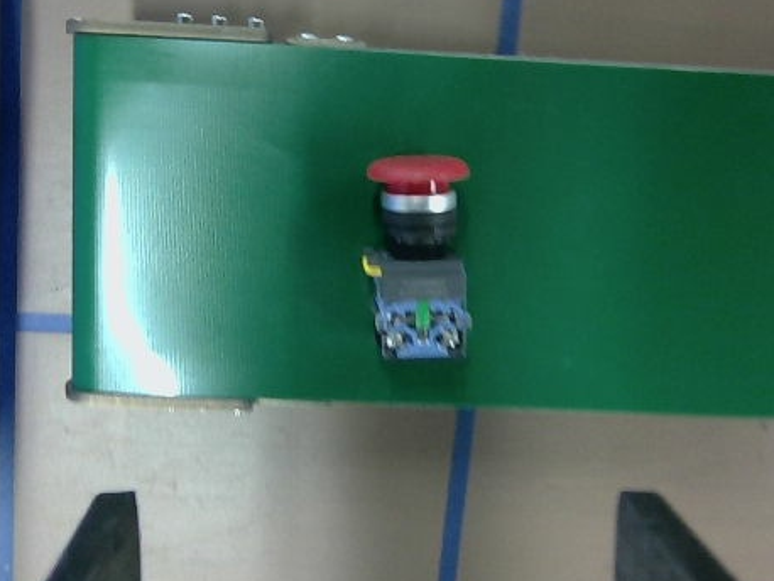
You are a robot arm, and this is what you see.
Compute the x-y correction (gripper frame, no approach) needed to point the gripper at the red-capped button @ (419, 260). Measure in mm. Go 25 mm right and 26 mm up.
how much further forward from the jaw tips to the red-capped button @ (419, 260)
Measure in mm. Estimated 158 mm.
